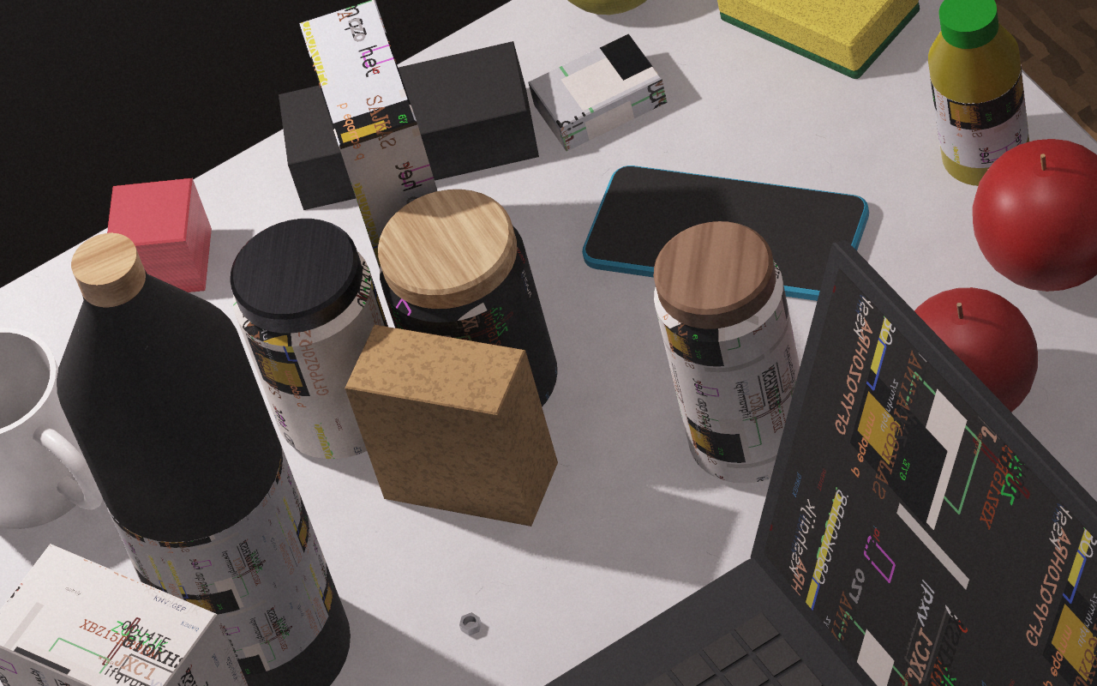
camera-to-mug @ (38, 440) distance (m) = 1.9
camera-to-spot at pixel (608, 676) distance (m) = 1.8
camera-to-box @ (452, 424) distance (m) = 1.9
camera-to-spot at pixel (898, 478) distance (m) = 1.7
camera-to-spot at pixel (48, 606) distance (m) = 1.7
